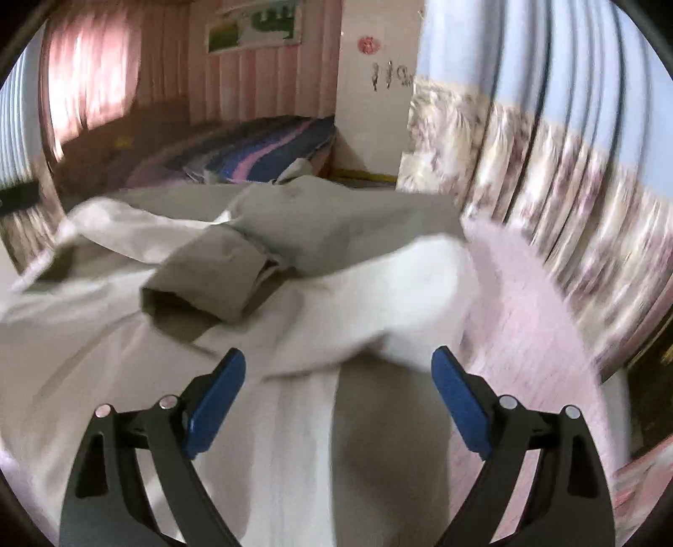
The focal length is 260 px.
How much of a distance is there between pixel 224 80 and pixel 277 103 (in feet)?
2.81

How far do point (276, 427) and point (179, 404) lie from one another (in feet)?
0.35

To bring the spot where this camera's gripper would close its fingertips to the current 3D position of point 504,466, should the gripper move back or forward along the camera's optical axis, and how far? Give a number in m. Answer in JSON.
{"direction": "back", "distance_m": 0.088}

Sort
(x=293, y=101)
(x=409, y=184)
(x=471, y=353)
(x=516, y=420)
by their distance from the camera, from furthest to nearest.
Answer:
(x=293, y=101)
(x=409, y=184)
(x=471, y=353)
(x=516, y=420)

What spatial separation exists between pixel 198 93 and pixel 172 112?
452mm

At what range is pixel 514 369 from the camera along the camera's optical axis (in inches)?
8.06

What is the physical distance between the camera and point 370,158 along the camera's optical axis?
239.4 cm

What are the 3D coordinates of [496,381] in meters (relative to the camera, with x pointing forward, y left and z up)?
(0.196, -0.150, -0.099)

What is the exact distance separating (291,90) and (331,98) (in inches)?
19.82

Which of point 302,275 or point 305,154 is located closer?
point 302,275

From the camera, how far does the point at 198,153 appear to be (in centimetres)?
141.4

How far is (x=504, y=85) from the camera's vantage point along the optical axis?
0.885 feet

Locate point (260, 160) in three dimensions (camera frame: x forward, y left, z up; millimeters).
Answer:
(1257, 415, 625)

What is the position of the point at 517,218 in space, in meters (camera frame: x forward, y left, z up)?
(0.428, -0.371, 0.118)

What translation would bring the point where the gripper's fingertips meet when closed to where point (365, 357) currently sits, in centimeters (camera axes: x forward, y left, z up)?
(6.9, -2.1, -2.8)

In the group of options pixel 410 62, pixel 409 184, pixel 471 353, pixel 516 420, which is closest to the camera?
pixel 516 420

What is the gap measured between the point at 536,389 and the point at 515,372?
33 mm

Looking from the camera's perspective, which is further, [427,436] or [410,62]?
[410,62]

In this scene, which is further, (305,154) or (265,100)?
(265,100)

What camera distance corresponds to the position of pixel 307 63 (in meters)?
2.23

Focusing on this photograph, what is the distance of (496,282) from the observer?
1.000 ft

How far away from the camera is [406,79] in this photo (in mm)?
1805

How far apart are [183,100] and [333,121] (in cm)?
228.3

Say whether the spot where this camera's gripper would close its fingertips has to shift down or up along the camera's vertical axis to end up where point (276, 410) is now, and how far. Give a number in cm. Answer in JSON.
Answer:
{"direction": "down", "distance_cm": 5.8}

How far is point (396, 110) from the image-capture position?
2027mm

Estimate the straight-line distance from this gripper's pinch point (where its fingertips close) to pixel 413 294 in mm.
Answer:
85

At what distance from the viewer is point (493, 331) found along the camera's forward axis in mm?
243
